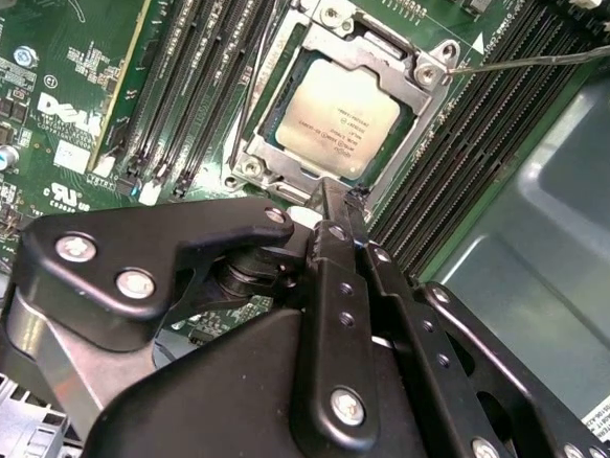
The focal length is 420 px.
In this image, the depth of the point at (492, 304) is roughly 18.3 centimetres.
The distance from the camera to the point at (560, 78) is 17.9 centimetres.
From where the picture was taken, the point at (390, 91) is about 17.1 centimetres away.
